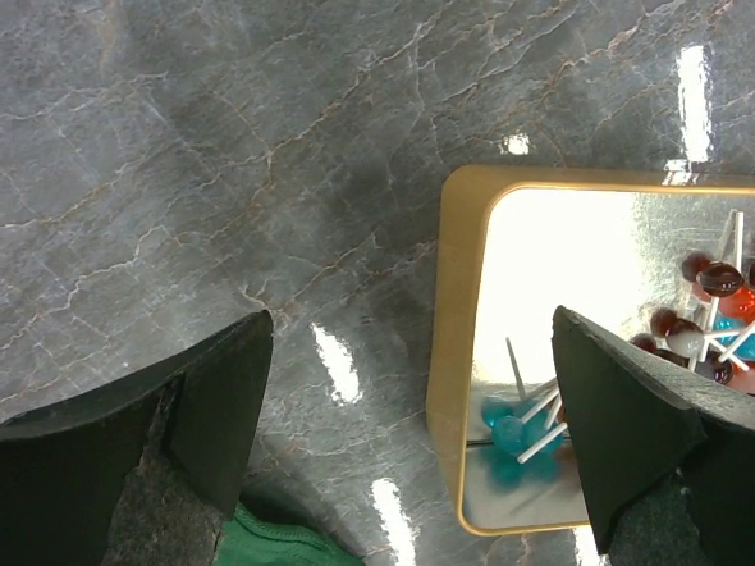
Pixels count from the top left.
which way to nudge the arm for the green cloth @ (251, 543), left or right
left

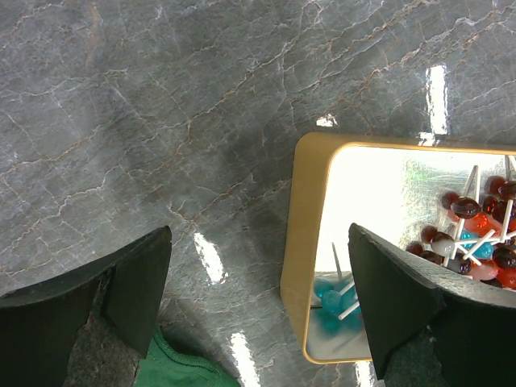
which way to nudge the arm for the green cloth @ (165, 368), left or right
left

